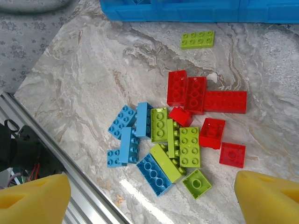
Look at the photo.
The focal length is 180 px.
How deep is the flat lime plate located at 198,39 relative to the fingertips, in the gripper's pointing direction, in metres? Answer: I'd say 0.311 metres.
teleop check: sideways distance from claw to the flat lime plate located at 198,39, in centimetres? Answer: Around 9.4 centimetres right.
